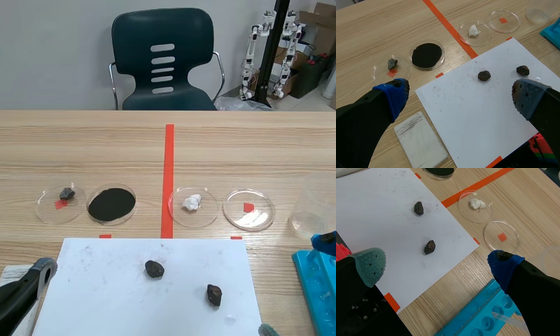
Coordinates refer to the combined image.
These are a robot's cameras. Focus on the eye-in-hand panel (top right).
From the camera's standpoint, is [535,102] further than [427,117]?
No

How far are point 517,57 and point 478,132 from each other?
0.219 meters

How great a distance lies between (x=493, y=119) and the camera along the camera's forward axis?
0.283 meters

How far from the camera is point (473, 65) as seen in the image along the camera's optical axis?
0.343 metres

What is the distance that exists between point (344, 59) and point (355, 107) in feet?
1.255

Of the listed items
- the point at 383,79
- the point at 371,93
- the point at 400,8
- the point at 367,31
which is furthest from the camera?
the point at 400,8

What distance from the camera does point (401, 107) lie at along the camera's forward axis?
0.107 metres

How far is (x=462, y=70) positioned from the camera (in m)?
0.337

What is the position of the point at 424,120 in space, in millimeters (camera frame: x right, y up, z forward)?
(-50, -69, 278)

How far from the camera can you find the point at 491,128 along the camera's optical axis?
27.6 cm

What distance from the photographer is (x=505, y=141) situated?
0.869ft

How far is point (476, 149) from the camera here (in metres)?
0.259

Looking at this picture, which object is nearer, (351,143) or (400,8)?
(351,143)

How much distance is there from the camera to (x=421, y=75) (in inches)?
13.10

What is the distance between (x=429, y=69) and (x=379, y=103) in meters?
0.262

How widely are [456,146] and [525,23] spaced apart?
1.308 ft

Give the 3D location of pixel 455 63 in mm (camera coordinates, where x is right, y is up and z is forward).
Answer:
(16, 60, 347)

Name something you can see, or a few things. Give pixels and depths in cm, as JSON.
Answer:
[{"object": "white sheet", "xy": [476, 116], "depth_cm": 28.7}]
